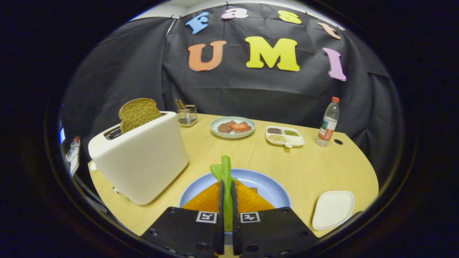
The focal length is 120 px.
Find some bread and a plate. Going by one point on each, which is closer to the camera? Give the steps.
Bread: at (139, 111), depth ≈ 17.0 cm
Plate: at (222, 120), depth ≈ 57.7 cm
Depths: 17.0 < 57.7
Closer: bread
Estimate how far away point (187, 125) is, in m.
0.54
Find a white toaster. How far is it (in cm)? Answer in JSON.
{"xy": [139, 157], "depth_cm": 13.7}
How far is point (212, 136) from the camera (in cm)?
46.2
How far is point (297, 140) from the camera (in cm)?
40.4
